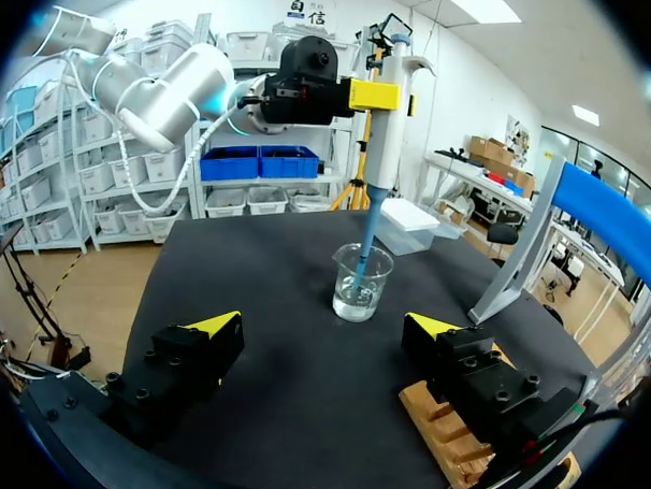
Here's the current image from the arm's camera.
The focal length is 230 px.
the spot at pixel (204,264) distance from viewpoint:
332 millimetres
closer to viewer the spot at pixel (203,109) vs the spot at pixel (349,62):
the spot at pixel (203,109)
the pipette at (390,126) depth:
163 millimetres
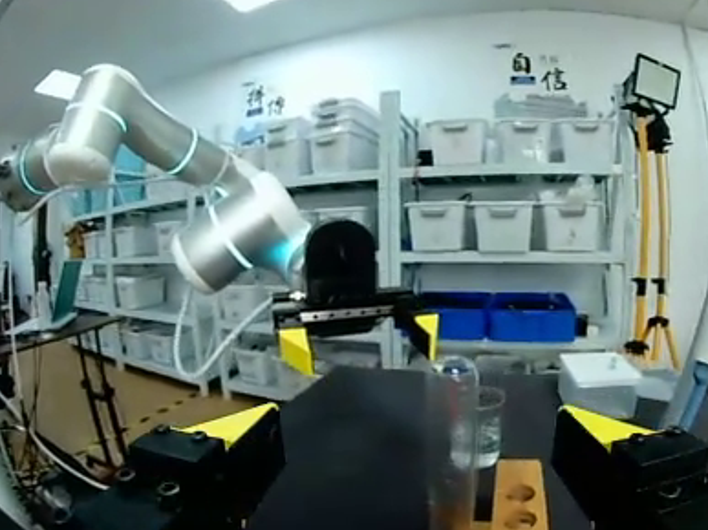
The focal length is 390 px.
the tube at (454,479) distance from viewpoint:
133 millimetres
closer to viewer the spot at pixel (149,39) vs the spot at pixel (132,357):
the spot at pixel (149,39)
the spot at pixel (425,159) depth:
2074 millimetres
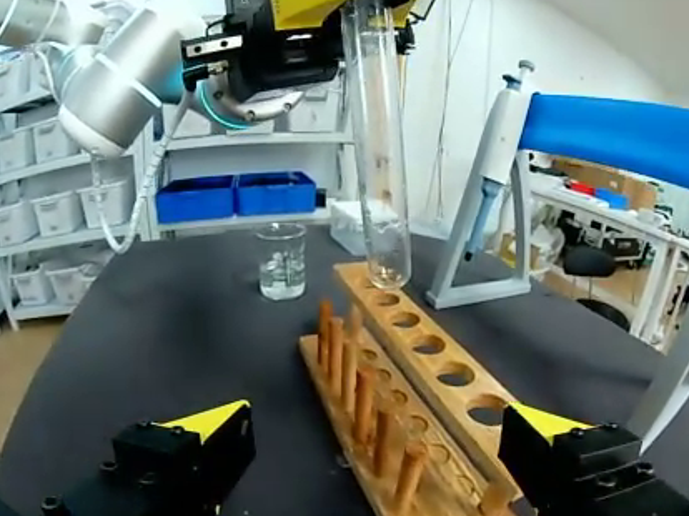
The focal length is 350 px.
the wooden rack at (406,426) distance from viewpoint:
218 millimetres
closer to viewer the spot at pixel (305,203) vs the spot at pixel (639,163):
the spot at pixel (639,163)
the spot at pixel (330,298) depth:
438 millimetres
